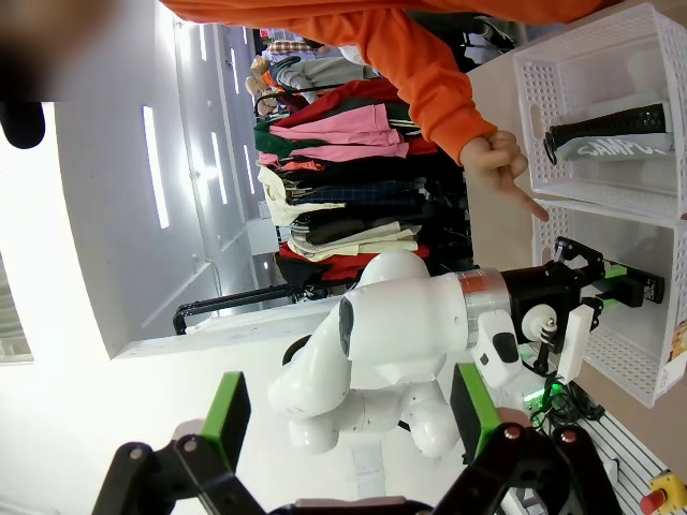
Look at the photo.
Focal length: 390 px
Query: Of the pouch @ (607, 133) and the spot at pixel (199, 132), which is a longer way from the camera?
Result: The spot at pixel (199, 132) is more distant.
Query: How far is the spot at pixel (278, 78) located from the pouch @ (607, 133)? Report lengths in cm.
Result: Best guess: 291.1 cm.
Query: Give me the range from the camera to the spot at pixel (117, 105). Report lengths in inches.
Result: I'd estimate 95.5 in.
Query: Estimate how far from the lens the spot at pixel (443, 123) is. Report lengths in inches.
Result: Approximately 19.6 in.
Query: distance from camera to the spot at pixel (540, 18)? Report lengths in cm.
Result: Its depth is about 43.9 cm.
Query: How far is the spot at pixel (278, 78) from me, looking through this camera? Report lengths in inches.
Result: It's 110.2 in away.
